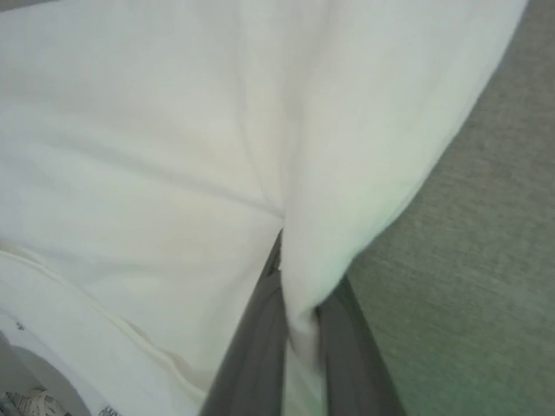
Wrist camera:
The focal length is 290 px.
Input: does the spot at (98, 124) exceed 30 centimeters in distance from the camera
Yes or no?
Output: no
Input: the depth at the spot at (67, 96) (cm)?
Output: around 14.8 centimeters
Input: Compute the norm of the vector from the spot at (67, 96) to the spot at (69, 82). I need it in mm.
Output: around 7 millimeters
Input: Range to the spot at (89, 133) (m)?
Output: around 0.144 meters
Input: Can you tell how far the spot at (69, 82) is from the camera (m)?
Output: around 0.147 meters
